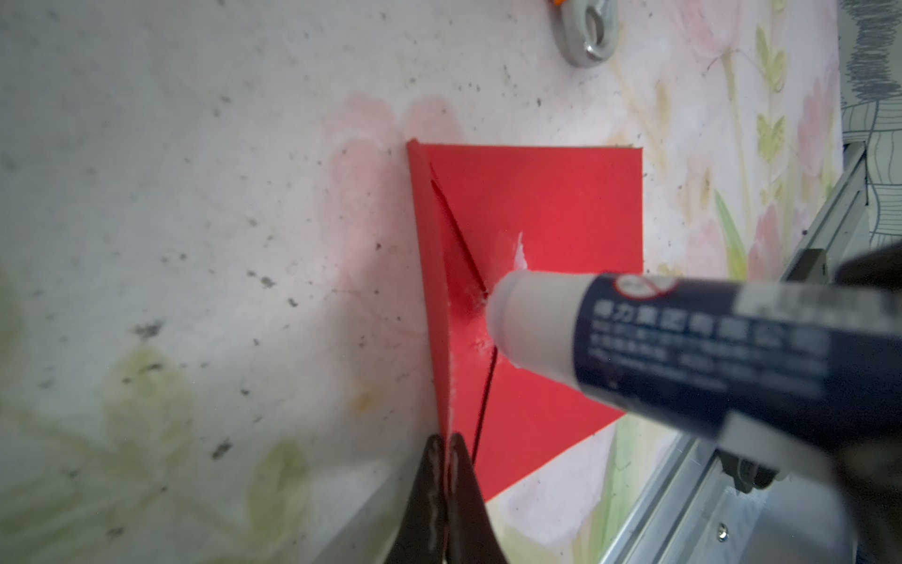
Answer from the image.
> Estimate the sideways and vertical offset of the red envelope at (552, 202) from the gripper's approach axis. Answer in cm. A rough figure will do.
4 centimetres to the right, 6 centimetres up.
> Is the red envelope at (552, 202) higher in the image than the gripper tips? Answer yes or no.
Yes.
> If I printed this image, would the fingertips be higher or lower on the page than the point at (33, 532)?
Higher.
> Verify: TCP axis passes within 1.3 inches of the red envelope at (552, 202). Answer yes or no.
no
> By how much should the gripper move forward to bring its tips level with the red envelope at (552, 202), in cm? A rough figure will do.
5 centimetres.
